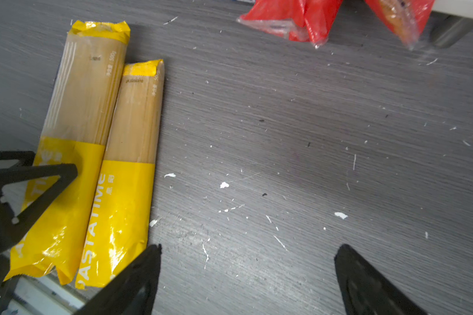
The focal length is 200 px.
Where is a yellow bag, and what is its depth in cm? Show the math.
Pixel: (73, 140)
Edges: (38, 145), (101, 159)
Size in the image = sqrt((101 - 38)**2 + (159 - 145)**2) = 65 px
Physical size ~ 8.1 cm
Depth = focal length * physical size / size in the image = 200 * 8.1 / 65 = 24.9 cm
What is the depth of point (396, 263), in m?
0.197
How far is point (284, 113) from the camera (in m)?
0.240
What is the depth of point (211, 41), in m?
0.274
